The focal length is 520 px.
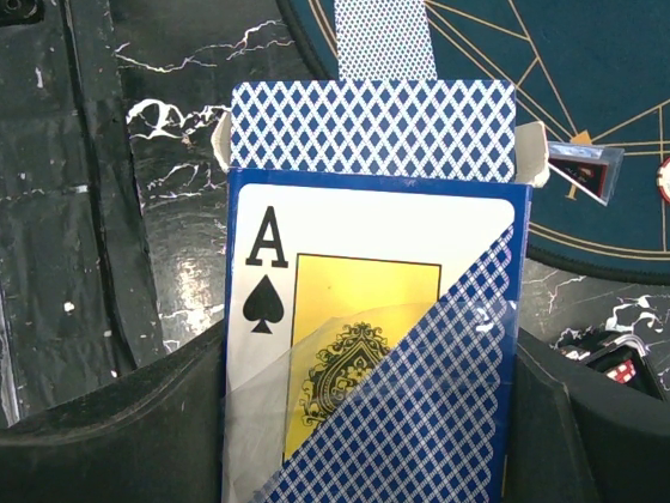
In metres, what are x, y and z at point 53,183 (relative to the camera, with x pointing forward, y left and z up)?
(0.353, 0.184, 0.044)

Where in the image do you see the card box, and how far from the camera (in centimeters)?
[372, 285], 11.0 centimeters

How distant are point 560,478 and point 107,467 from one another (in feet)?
0.217

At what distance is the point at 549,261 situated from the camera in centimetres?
36.2

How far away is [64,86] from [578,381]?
0.372 m

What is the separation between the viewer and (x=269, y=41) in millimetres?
360

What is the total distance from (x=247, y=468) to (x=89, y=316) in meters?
0.278

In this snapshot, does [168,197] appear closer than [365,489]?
No

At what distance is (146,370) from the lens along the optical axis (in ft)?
0.332

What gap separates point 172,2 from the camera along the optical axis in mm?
358

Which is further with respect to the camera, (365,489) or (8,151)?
(8,151)

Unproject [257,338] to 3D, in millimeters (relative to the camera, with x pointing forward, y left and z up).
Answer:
(115, 17, -19)

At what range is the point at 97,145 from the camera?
1.168 ft

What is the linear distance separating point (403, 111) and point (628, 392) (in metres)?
0.069

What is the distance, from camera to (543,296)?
0.364m

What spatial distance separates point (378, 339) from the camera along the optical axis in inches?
4.30

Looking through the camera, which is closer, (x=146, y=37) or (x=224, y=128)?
(x=224, y=128)

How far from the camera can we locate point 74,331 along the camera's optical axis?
0.350 meters
